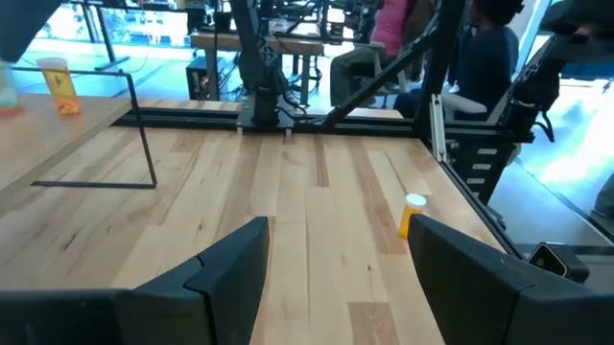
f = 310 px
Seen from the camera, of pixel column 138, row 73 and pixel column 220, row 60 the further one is pixel column 138, row 73.
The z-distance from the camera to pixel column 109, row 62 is 3.81 m.
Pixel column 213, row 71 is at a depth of 1.98 m.
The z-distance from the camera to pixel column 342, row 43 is 2.38 m.
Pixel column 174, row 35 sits 3.76 m from the camera.
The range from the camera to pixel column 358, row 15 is 2.31 m.
